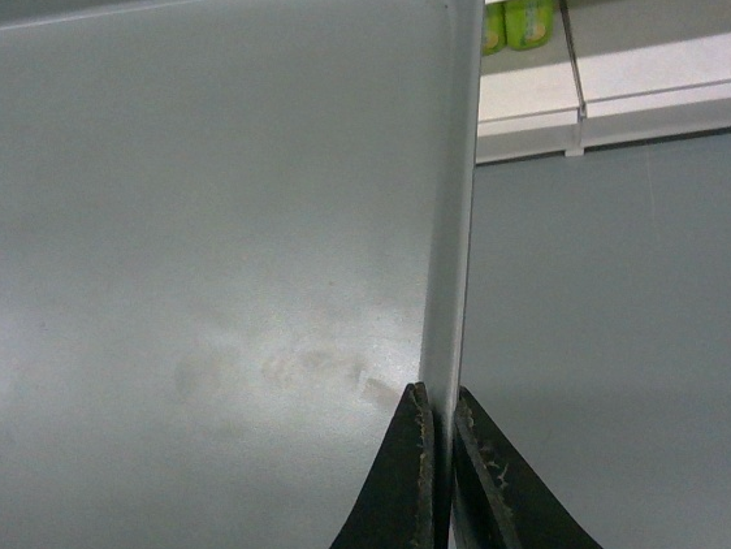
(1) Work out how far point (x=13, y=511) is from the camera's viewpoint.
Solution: 11.8 centimeters
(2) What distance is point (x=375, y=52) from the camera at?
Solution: 14.4 centimeters
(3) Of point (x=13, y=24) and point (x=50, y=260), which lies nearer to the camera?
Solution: Point (x=50, y=260)
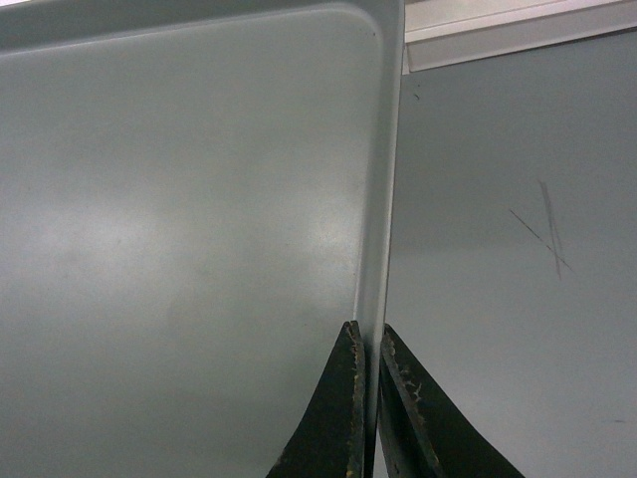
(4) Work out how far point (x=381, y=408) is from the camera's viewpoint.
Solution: 8.2 centimeters
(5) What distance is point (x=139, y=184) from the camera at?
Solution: 13.8 centimeters
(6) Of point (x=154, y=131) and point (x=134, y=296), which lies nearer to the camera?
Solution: Point (x=134, y=296)
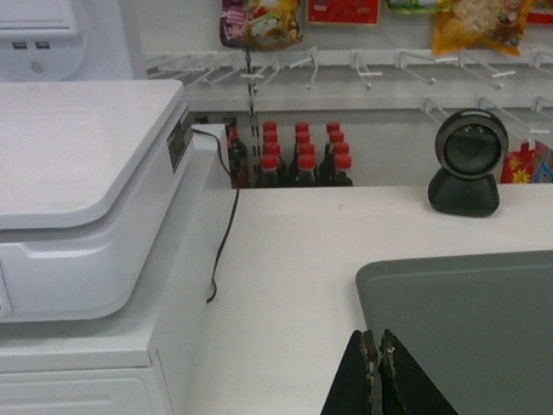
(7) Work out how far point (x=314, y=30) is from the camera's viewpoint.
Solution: 103.8 centimeters
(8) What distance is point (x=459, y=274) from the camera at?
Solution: 51.9 centimeters
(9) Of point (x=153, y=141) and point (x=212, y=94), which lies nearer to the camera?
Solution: Point (x=153, y=141)
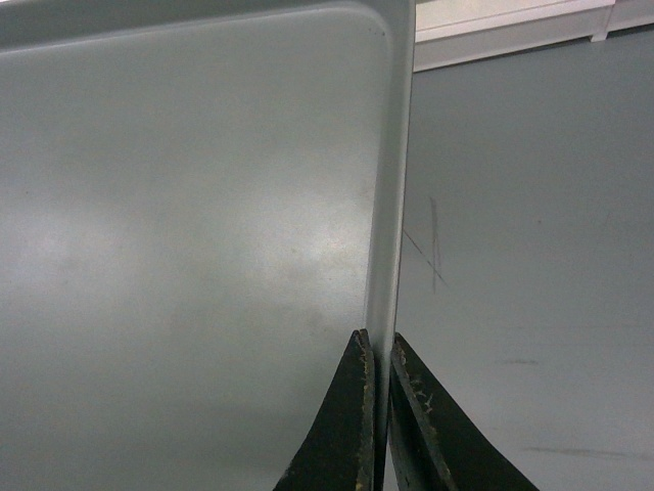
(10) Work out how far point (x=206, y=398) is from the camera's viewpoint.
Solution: 10.9 centimeters
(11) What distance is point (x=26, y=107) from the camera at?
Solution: 16.8 centimeters
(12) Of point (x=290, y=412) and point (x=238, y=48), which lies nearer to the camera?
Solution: Point (x=290, y=412)
